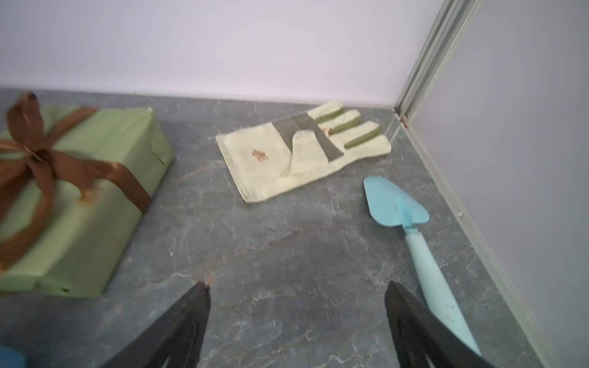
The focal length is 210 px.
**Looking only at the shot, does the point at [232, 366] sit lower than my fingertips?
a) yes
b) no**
a

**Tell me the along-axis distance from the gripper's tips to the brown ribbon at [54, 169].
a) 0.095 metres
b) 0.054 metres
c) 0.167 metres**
a

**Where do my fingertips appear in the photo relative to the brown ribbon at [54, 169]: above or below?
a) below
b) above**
a

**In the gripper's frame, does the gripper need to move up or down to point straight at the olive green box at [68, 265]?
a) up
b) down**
b

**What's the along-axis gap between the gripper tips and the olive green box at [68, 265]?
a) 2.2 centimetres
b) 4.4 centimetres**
b

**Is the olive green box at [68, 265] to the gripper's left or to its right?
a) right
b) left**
b

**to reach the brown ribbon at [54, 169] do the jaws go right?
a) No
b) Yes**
a

